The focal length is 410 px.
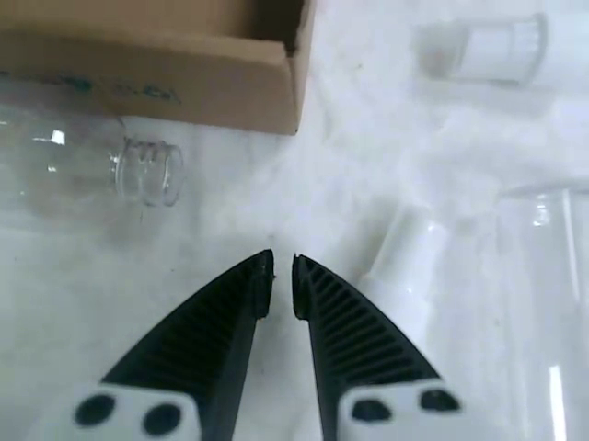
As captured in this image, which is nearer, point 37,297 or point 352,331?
point 352,331

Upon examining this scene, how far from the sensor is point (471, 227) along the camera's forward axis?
0.473 ft

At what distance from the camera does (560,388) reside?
0.13 m

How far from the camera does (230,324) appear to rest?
0.10m

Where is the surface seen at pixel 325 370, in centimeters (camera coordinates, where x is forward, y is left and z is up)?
(8.9, -0.5, -3.2)

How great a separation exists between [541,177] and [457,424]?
0.10m

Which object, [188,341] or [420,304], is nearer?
[188,341]

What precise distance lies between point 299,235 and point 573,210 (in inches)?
3.73

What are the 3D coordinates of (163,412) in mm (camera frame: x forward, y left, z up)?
(72, 24, -33)

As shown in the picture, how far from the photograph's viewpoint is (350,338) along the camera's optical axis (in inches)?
3.83

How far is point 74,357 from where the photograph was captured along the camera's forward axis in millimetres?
139

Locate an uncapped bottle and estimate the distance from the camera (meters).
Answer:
[83, 156], 0.149 meters

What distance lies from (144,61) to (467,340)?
0.13 metres

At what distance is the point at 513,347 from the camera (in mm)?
136

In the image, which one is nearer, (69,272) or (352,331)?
(352,331)

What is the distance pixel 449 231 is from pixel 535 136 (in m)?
0.05

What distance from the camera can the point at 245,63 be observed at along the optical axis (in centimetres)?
10.0

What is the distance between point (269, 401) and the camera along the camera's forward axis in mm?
135
